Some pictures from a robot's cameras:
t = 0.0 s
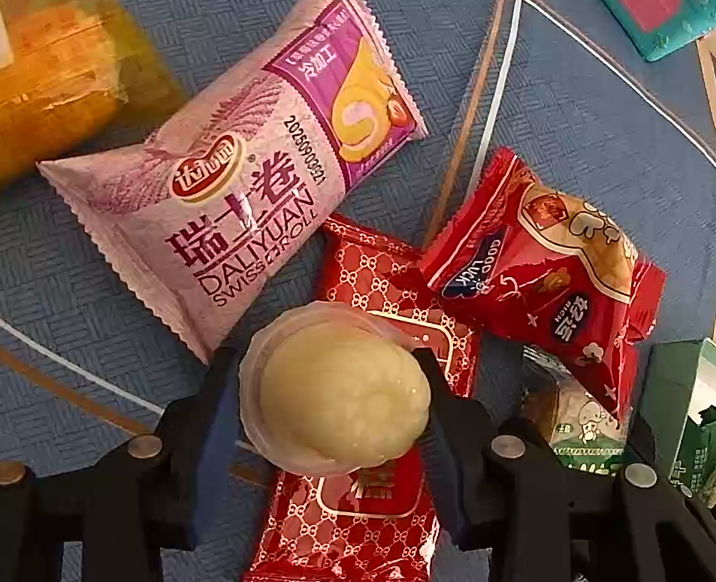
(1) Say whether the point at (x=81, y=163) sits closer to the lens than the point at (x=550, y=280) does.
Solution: yes
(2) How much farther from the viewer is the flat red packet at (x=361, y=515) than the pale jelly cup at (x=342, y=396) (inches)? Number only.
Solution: 1.4
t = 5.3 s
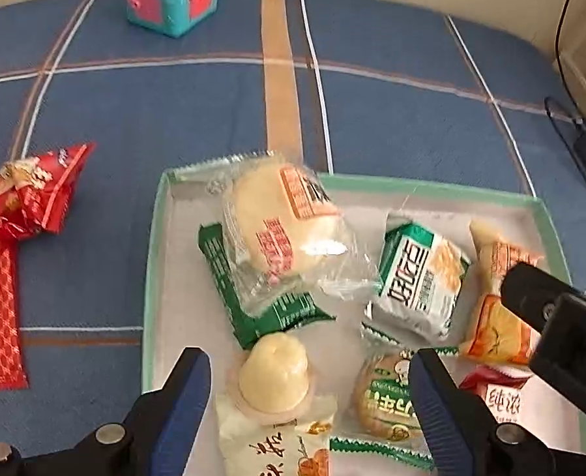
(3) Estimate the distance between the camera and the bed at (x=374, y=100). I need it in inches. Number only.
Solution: 13.2
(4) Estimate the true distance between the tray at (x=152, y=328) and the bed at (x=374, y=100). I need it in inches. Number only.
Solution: 10.3
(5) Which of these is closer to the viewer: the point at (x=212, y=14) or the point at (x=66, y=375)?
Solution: point at (x=66, y=375)
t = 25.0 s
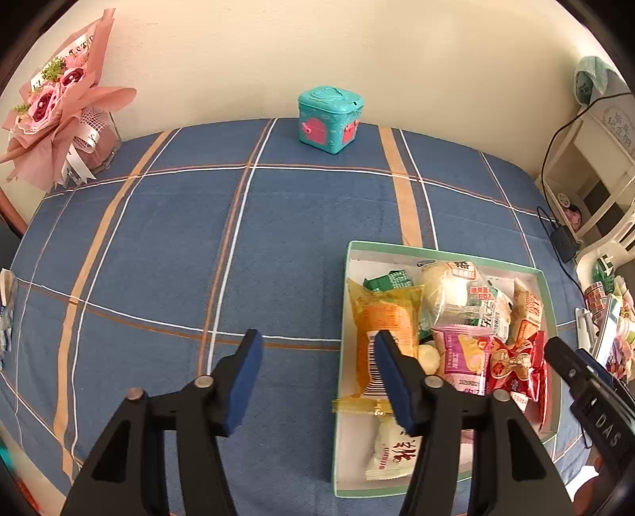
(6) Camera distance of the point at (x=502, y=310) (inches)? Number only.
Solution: 8.3
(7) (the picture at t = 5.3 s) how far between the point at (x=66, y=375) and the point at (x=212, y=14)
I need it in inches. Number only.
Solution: 14.0
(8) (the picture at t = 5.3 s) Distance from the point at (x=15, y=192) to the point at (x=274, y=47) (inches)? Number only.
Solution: 10.0
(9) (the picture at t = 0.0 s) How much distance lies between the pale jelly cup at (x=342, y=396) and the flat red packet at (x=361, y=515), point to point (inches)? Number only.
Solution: 2.2
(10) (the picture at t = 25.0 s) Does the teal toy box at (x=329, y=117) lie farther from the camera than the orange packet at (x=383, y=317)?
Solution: yes
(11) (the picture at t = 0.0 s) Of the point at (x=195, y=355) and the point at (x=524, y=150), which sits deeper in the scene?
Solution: point at (x=524, y=150)
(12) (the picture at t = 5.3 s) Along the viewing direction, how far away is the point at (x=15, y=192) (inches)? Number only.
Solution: 8.0
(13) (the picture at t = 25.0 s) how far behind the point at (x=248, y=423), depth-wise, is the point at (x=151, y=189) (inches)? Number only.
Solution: 4.6
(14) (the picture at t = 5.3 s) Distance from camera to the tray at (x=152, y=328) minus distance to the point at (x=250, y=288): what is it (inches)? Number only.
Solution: 1.4
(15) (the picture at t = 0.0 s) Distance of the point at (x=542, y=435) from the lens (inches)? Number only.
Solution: 5.6
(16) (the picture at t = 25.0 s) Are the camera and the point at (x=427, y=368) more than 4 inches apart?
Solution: yes
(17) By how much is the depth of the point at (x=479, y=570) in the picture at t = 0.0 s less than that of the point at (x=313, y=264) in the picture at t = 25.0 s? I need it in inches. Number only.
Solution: 4.2
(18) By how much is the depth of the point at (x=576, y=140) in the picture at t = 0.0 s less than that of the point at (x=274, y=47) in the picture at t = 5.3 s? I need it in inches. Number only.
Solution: 6.3
